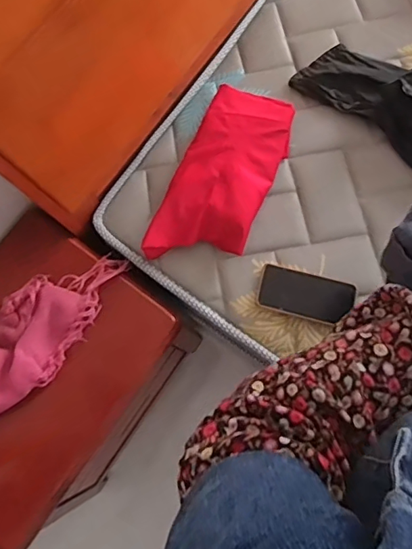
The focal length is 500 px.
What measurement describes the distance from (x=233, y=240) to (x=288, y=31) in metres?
0.48

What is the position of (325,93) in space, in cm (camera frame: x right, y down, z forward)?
(23.2, -35.1, 92.6)

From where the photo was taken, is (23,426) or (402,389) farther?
(23,426)

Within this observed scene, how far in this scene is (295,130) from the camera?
3.058ft

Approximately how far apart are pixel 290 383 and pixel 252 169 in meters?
0.59

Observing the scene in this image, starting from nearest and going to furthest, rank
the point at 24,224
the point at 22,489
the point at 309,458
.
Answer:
the point at 309,458 < the point at 22,489 < the point at 24,224

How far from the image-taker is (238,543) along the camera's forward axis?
22.6 cm

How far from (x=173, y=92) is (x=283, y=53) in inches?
9.80

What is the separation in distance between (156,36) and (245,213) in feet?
1.12

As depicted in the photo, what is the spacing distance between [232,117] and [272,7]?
0.31 meters

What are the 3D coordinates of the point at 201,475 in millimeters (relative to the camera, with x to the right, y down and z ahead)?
(-2, 116, 331)

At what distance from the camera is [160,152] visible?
3.181 feet

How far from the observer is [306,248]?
0.89m

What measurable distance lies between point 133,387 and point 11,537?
272mm

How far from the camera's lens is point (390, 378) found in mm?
347

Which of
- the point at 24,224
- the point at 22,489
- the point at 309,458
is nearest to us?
the point at 309,458

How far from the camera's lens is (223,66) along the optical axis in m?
0.99

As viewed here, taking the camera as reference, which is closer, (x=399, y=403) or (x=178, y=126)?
(x=399, y=403)

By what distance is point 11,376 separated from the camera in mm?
872

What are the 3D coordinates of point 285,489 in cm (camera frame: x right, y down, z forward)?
(3.9, 10.0, 26.6)

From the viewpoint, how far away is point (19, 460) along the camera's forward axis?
0.86 metres

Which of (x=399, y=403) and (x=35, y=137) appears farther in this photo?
(x=35, y=137)

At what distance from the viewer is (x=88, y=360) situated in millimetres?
896
